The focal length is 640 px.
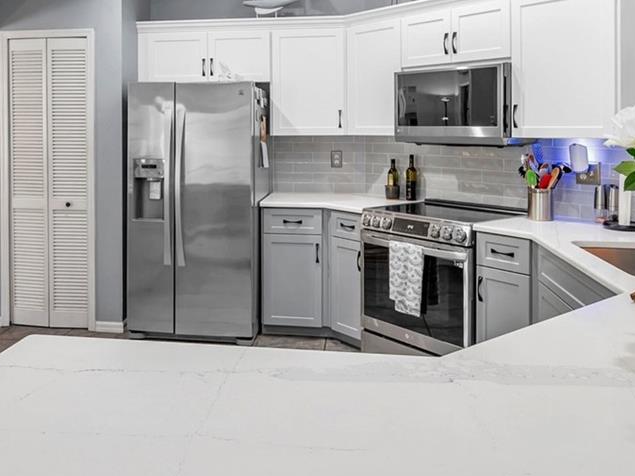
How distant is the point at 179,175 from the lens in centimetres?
406

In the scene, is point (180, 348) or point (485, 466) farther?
point (180, 348)

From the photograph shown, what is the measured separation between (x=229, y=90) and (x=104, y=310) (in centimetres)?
175

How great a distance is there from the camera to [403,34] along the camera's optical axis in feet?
12.9

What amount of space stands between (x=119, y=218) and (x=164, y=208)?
1.28 feet

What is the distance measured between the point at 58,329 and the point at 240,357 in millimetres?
3537

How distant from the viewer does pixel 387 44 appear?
13.2 feet

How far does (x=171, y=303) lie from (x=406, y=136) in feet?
6.16

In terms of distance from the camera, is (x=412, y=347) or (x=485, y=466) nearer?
(x=485, y=466)

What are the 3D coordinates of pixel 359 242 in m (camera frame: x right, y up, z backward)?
(0.24, 0.00, -4.04)

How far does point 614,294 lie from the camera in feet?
7.30

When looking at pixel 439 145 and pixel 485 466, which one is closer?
pixel 485 466

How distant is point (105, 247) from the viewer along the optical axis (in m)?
4.30

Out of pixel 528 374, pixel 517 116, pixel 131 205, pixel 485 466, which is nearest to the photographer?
pixel 485 466

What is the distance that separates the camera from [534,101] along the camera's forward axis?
133 inches

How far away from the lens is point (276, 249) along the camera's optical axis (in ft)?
14.1

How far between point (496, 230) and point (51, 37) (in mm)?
3093

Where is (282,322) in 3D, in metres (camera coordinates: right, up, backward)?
(-0.26, -0.52, -4.36)

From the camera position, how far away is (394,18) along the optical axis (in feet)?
12.9

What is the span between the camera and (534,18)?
10.8 ft

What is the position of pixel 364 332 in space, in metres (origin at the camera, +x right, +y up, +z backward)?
(0.26, -0.53, -4.06)

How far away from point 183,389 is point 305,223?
10.3ft

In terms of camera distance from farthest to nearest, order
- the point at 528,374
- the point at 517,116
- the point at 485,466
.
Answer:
the point at 517,116, the point at 528,374, the point at 485,466
